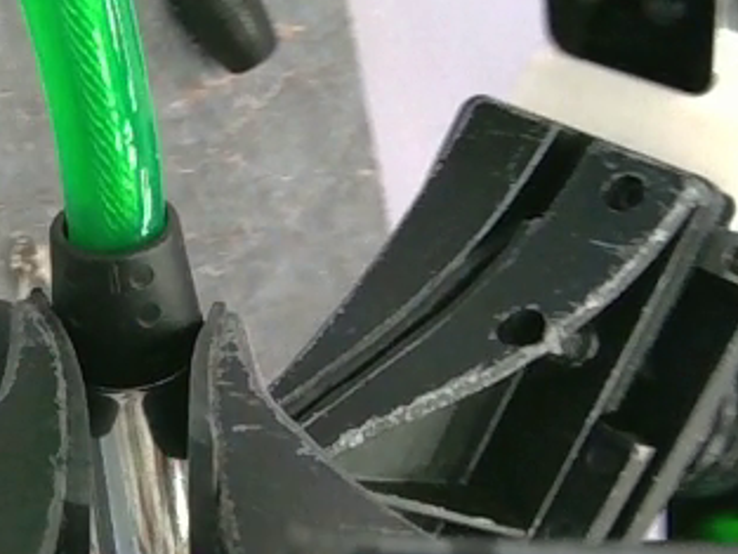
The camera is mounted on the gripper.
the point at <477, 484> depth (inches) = 8.6
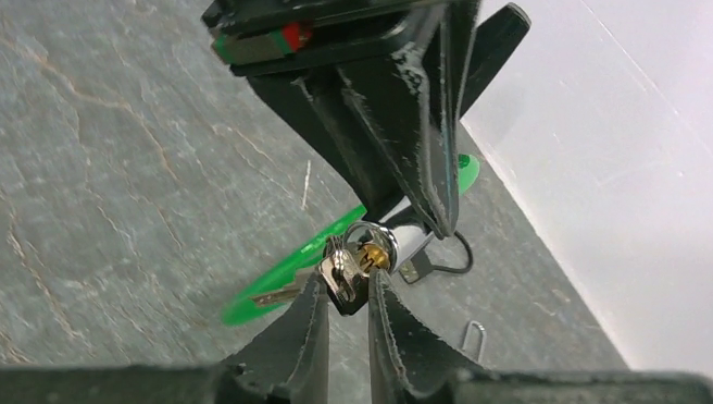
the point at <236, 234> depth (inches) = 14.9
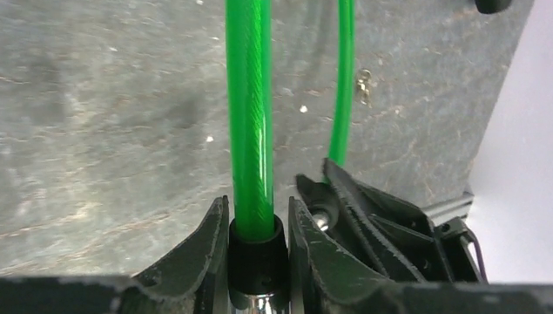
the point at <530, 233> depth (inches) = 26.2
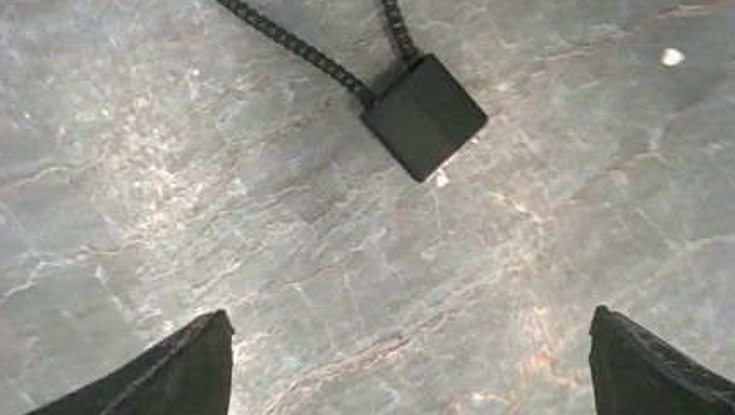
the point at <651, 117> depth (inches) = 11.0
